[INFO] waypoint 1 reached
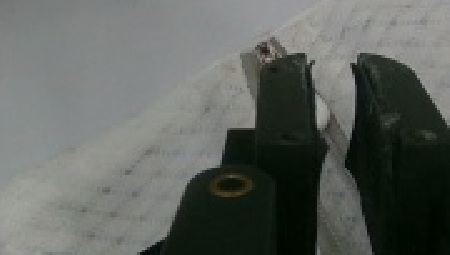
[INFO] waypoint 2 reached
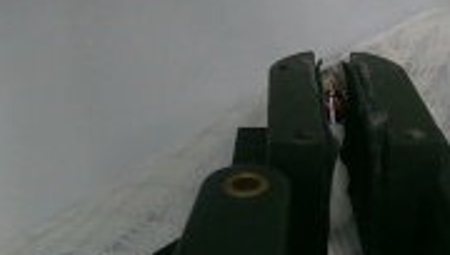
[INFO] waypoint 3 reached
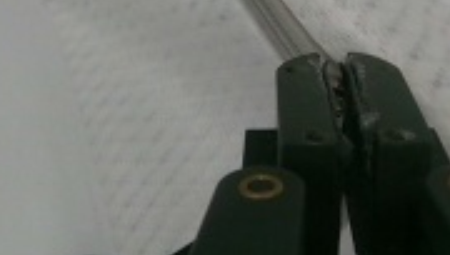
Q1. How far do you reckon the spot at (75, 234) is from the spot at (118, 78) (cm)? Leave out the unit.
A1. 4.7

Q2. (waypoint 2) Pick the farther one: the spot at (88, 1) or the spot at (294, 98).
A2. spot at (88, 1)

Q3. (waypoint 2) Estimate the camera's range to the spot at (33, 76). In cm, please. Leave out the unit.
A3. 14.3

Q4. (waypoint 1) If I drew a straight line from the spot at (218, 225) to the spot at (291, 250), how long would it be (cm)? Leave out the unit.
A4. 1.7

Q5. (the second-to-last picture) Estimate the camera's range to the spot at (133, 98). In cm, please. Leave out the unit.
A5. 13.1

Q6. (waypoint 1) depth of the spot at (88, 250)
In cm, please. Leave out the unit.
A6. 15.2

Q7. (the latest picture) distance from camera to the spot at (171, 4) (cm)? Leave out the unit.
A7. 16.6

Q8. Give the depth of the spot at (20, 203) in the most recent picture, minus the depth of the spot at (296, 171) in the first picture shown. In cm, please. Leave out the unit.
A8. 9.8

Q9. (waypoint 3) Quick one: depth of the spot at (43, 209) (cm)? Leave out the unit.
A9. 16.9

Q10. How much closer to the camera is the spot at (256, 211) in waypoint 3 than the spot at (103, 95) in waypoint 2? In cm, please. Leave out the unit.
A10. 6.8

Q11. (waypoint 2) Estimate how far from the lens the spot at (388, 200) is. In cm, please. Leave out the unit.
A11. 7.3

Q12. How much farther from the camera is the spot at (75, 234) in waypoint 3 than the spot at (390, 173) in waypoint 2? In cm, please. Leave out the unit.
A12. 9.0

